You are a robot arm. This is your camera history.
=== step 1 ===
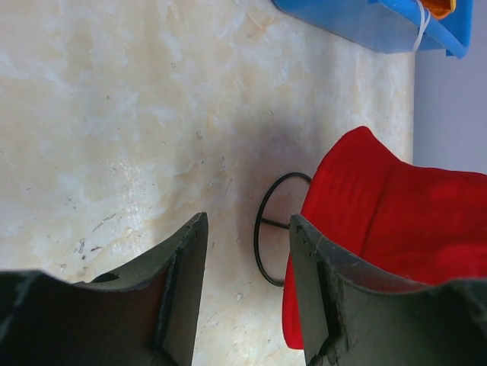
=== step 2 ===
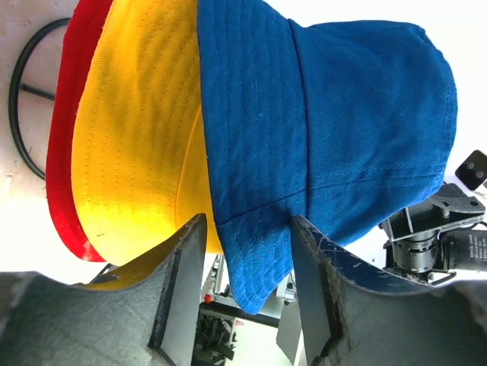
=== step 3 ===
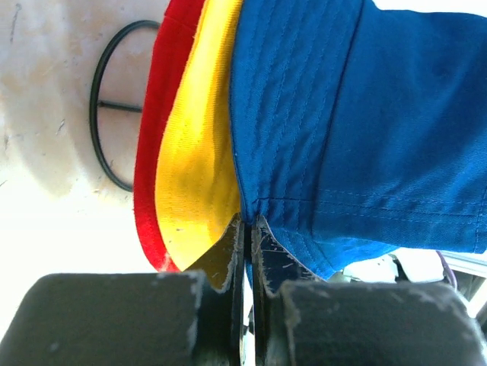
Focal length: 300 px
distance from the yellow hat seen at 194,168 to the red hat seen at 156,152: 0.7 inches
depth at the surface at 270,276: 3.0 inches
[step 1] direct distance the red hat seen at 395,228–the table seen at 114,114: 8.4 inches
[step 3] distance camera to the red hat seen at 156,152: 4.9 inches
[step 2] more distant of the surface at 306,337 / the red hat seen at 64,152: the red hat seen at 64,152
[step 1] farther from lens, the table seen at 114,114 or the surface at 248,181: the surface at 248,181
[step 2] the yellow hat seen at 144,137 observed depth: 5.5 inches
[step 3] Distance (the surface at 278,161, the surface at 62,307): 5.6 inches
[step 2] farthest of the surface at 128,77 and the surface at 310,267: the surface at 128,77
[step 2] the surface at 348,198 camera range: 6.3 inches
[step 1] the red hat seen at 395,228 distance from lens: 7.9 inches
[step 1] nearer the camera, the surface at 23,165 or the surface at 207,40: the surface at 23,165
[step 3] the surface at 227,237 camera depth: 4.3 inches
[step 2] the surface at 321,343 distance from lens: 3.4 inches
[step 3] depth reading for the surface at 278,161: 6.6 inches
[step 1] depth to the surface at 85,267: 8.2 inches
